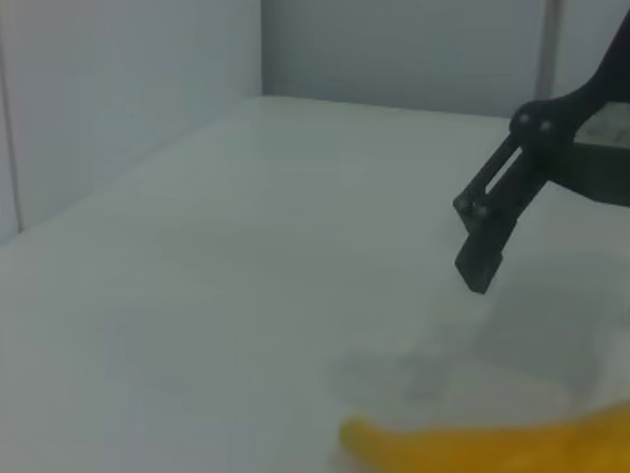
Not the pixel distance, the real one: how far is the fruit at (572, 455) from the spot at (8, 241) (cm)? 39.0
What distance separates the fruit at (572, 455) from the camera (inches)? 16.3
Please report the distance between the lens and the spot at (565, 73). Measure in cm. 92.5
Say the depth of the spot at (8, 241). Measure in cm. 67.2
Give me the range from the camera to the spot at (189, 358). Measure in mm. 536
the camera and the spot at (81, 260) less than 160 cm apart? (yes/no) yes
